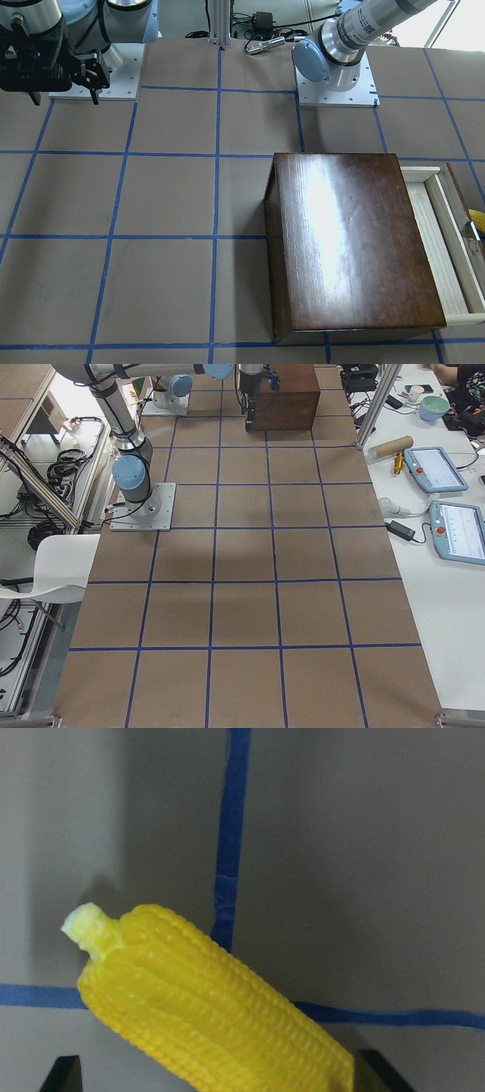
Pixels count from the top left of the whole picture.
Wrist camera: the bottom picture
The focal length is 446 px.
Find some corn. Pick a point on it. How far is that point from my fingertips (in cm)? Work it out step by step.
Where the fingertips would meet: at (214, 1063), depth ≈ 16.0 cm
Corn: at (216, 1016), depth ≈ 16.5 cm
Forward = object depth - fingertip depth = 16.5 - 16.0 = 0.5 cm
Right of the fingertips ≈ 0.1 cm
Down from the fingertips ≈ -1.5 cm
Total distance = √(forward² + right² + down²) = √(0.5² + 0.1² + (-1.5)²) = 1.6 cm
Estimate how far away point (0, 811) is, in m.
0.20
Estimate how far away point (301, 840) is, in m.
0.20
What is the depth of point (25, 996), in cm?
20.9
